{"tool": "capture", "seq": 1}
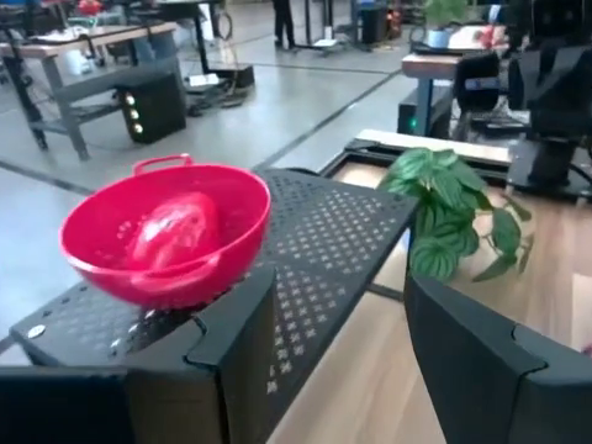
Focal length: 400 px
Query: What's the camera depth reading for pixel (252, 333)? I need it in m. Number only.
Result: 0.077
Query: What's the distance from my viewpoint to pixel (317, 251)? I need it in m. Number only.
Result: 0.366
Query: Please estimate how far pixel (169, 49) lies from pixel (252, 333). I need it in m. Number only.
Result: 4.365
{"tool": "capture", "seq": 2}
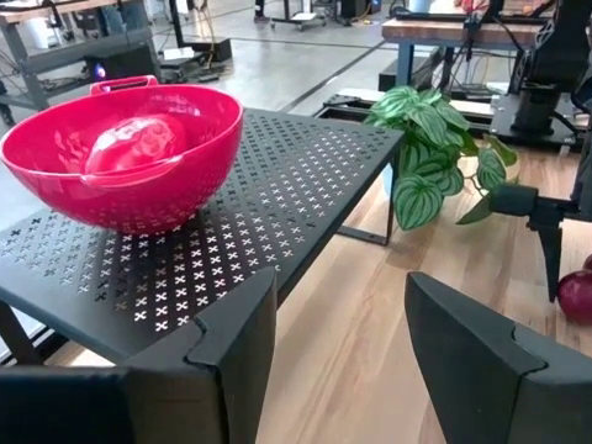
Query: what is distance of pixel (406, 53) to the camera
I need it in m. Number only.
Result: 1.780
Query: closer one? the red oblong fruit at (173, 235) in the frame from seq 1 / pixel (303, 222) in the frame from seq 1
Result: red oblong fruit at (173, 235) in the frame from seq 1
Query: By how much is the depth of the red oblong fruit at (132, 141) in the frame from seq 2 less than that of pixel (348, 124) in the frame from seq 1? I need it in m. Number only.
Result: 3.471
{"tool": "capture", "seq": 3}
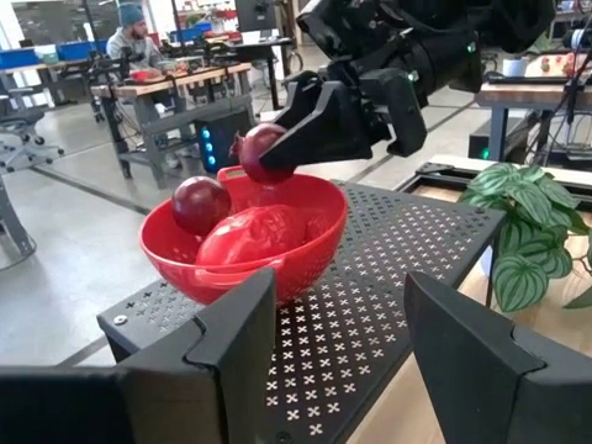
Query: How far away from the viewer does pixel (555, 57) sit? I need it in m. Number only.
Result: 1.966
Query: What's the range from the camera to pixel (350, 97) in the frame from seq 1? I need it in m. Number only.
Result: 4.436
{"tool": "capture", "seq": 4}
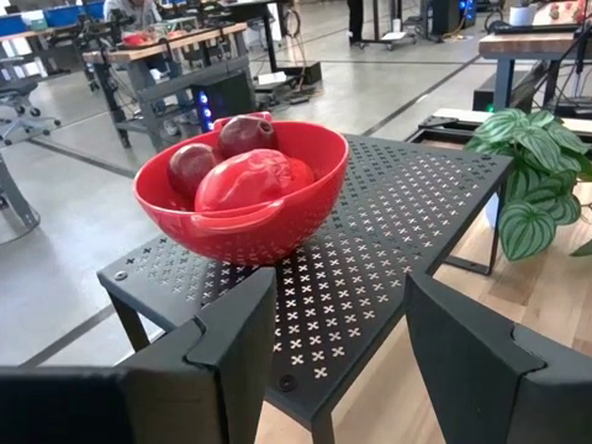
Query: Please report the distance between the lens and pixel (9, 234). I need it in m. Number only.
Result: 2.699
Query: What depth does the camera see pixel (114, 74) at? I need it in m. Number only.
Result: 4.008
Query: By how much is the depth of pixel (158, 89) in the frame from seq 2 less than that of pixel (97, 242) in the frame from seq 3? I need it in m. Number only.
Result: 2.447
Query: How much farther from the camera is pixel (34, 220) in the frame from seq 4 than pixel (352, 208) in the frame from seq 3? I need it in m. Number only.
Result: 2.281
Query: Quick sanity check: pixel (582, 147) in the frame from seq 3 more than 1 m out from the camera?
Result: yes
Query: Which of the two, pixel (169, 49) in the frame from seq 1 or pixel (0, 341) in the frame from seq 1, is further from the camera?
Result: pixel (169, 49) in the frame from seq 1
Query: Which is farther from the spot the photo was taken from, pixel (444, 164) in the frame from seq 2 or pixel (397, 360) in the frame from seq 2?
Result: pixel (444, 164) in the frame from seq 2
